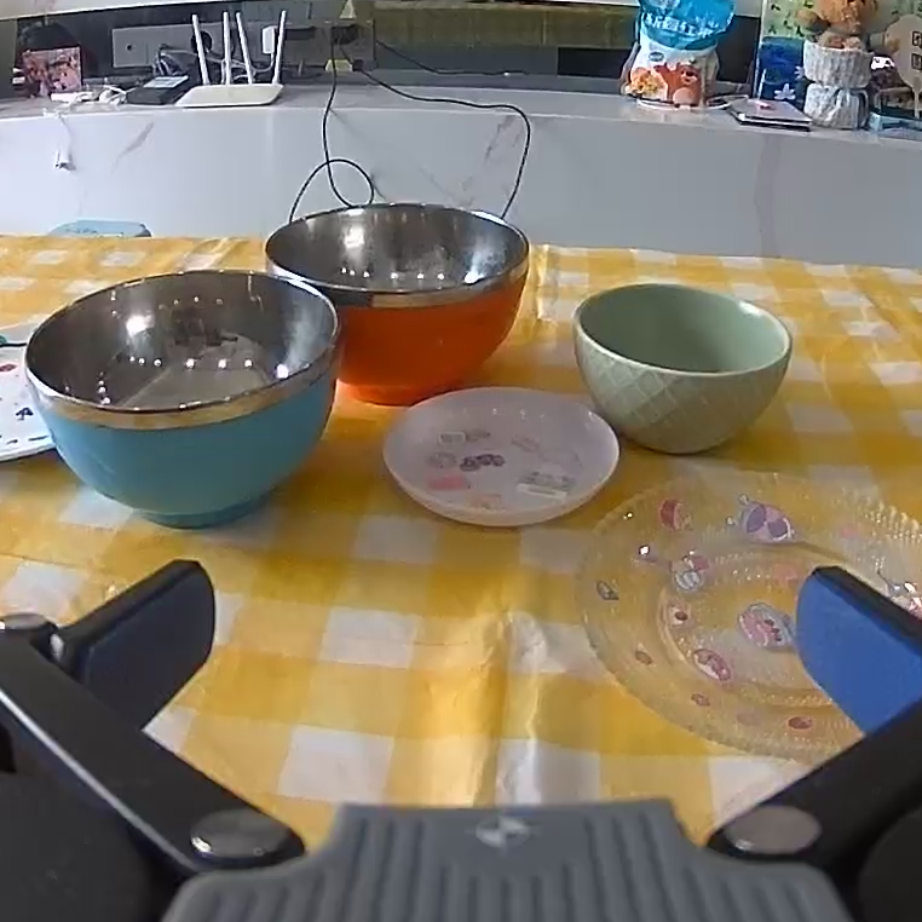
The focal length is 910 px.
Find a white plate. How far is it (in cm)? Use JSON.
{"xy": [485, 455], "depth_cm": 38.2}
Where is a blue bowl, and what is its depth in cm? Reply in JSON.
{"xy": [176, 351], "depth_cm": 36.1}
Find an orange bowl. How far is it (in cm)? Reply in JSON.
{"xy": [425, 340], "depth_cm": 38.9}
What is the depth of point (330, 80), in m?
1.689
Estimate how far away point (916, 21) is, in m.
1.614
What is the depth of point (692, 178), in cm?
157.5
